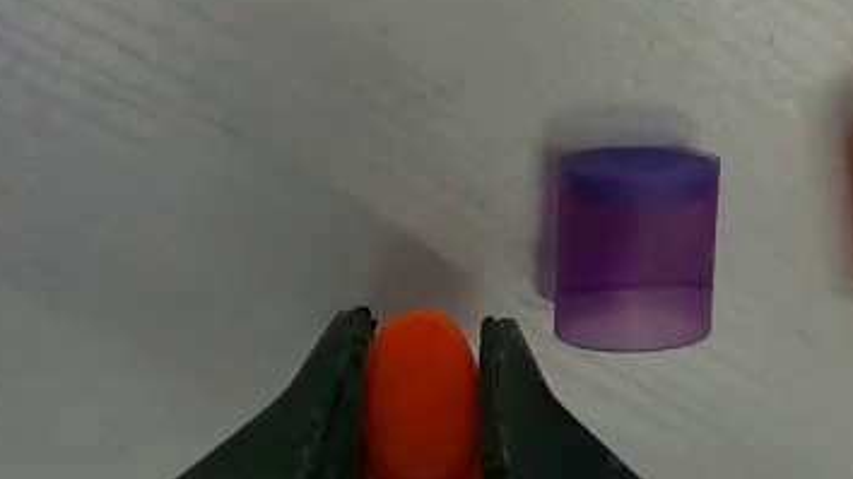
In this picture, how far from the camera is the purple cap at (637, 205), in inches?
5.7 in.

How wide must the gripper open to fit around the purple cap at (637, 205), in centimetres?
2.5 cm.

